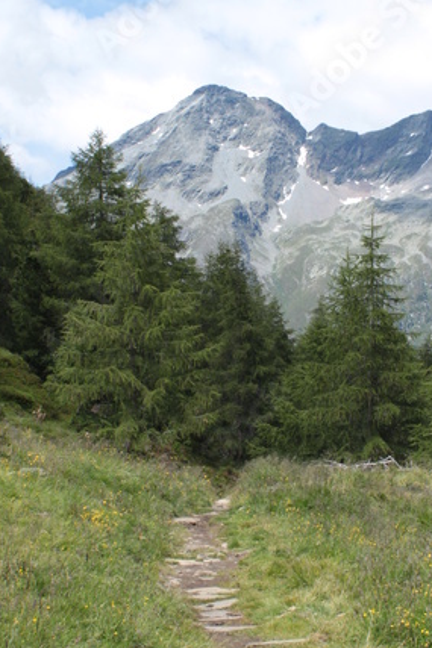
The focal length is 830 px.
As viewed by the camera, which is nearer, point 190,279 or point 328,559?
point 328,559

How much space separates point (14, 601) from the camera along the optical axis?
7.68 meters

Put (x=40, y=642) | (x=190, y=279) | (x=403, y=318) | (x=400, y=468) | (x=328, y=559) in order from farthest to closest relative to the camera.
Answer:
(x=190, y=279) > (x=403, y=318) > (x=400, y=468) > (x=328, y=559) > (x=40, y=642)

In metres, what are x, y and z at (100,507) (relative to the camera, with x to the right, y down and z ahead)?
(-1.94, 3.13, 14.48)

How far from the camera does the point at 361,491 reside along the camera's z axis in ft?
56.6

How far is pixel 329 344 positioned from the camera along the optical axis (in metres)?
38.2

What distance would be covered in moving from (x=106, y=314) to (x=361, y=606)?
888 inches

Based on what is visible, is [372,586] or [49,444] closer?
[372,586]

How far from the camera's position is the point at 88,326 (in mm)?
30227

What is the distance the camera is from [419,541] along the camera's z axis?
12.5 m

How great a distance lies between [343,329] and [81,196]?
1427 cm

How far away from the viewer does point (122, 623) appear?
8.38 metres

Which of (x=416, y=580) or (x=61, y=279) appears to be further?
(x=61, y=279)

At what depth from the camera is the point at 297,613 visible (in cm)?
1025

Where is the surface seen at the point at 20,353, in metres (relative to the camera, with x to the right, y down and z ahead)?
(-8.91, 1.31, 38.72)

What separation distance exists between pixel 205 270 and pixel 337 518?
119ft

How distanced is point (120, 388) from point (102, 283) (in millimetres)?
6339

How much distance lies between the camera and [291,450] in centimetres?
4116

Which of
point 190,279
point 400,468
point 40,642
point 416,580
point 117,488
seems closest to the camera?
point 40,642

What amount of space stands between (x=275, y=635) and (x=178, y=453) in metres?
22.1

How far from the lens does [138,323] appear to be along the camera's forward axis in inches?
1186

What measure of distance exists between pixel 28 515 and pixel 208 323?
33004mm

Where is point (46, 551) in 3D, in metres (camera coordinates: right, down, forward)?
(-2.03, 2.74, 10.31)
